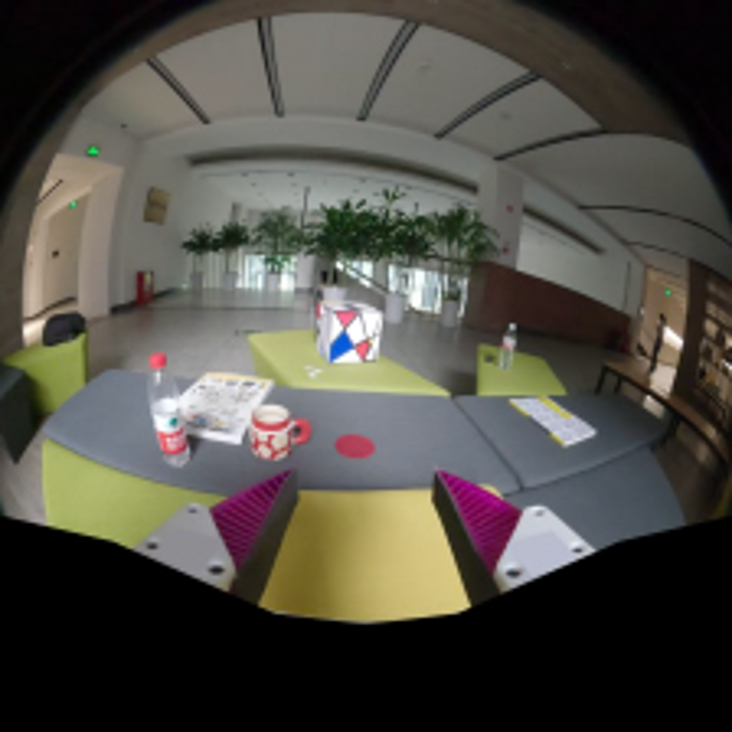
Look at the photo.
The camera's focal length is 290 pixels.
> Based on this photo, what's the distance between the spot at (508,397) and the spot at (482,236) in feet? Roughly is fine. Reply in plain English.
About 12 feet, straight-line.
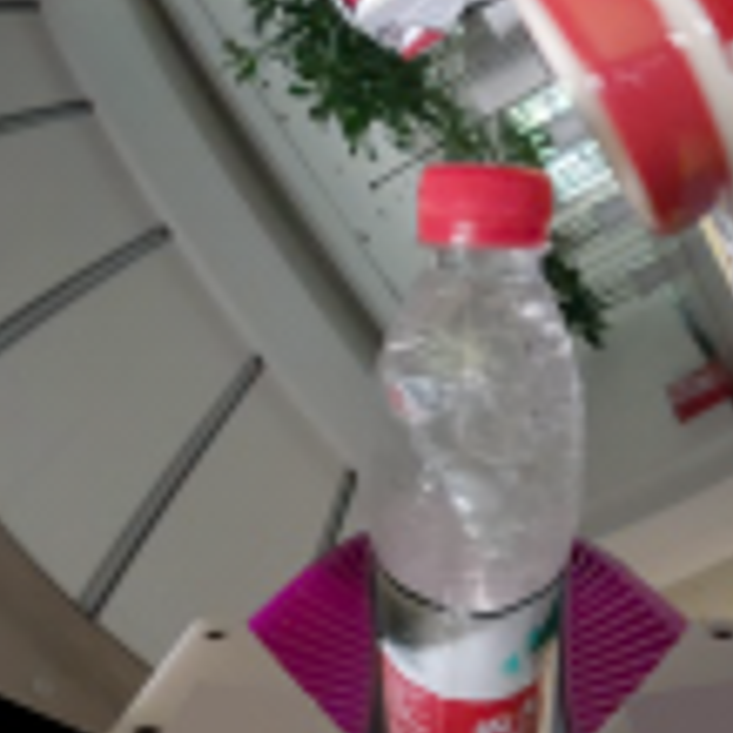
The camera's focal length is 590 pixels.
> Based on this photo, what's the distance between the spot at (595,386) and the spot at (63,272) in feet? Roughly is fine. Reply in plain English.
About 16 feet, straight-line.
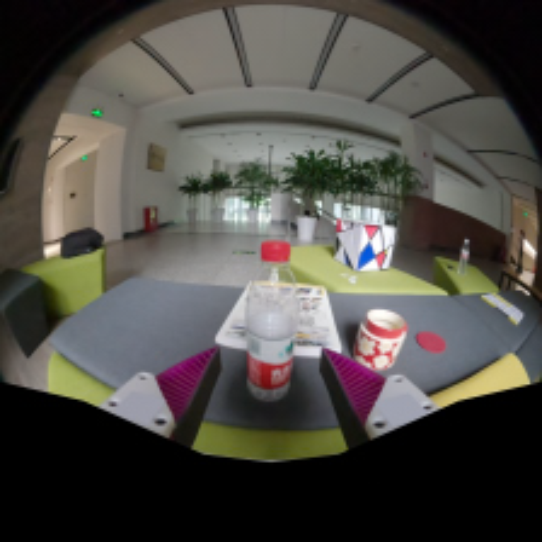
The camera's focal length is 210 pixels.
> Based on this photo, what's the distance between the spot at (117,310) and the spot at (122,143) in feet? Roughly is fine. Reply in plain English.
About 14 feet, straight-line.
